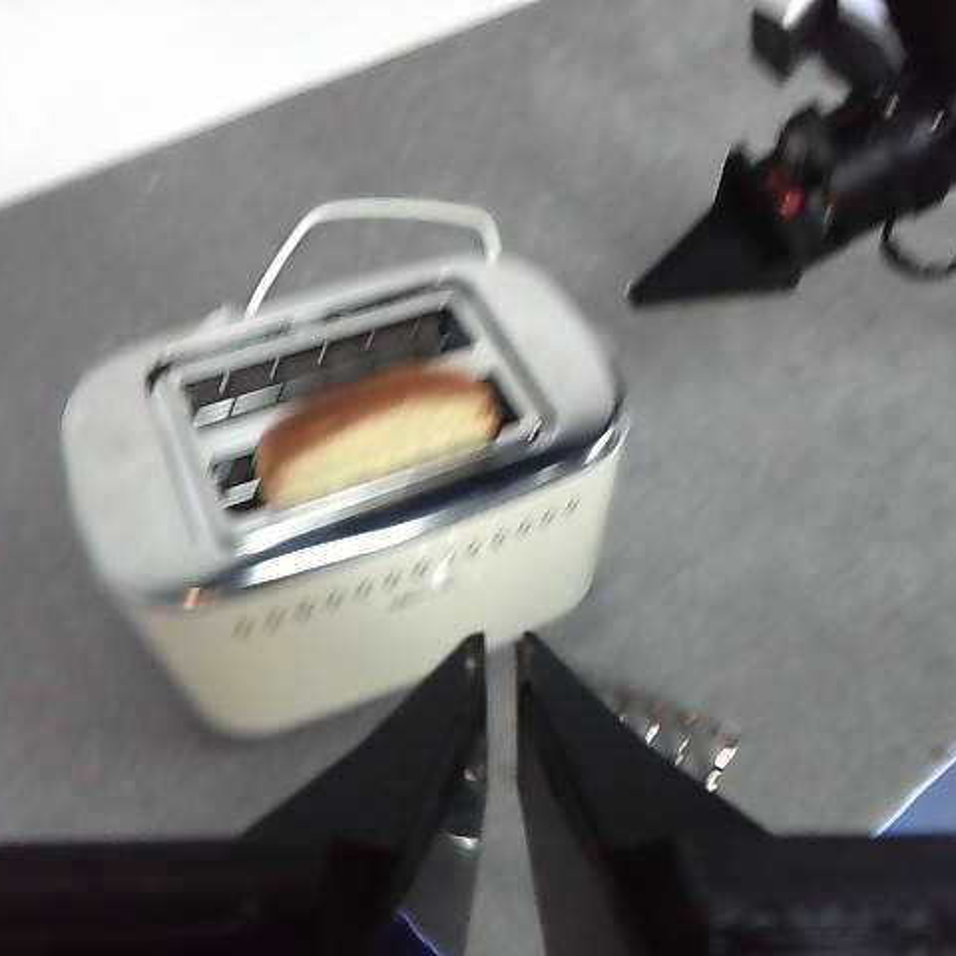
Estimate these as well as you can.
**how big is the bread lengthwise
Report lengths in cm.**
It's about 10.5 cm long.

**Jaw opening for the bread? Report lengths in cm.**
About 4.1 cm, judging by the image.

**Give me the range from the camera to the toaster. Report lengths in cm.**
That's 38.1 cm.

